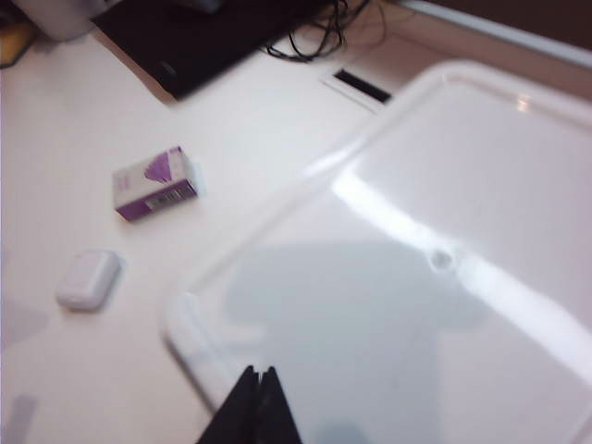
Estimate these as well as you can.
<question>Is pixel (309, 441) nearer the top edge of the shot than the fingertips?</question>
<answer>no</answer>
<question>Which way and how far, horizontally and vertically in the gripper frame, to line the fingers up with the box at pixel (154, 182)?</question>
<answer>left: 14.1 centimeters; down: 10.1 centimeters</answer>
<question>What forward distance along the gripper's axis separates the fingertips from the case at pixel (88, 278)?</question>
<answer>around 21.7 centimeters</answer>
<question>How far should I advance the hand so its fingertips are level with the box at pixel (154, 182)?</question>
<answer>around 30.4 centimeters</answer>
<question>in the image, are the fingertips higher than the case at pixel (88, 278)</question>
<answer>no</answer>
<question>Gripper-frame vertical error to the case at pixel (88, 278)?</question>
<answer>down: 15.0 centimeters</answer>
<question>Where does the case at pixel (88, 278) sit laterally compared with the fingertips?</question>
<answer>left: 17.8 centimeters</answer>
